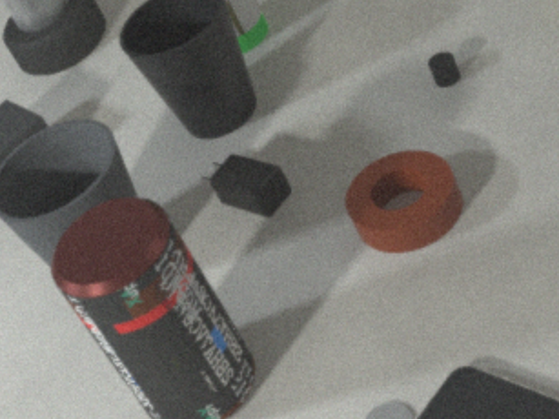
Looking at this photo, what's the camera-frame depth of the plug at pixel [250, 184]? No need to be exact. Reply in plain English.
78 cm from the camera.
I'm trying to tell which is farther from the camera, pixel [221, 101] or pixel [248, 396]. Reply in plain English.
Pixel [221, 101] is the farther one.
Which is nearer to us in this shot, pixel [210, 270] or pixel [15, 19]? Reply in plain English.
That's pixel [210, 270].
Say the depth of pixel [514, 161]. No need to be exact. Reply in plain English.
76 cm or so.
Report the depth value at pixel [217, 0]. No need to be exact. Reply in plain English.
About 84 cm.
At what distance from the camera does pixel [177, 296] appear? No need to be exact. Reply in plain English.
It's about 64 cm away.
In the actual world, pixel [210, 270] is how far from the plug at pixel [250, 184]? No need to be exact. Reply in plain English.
roughly 6 cm
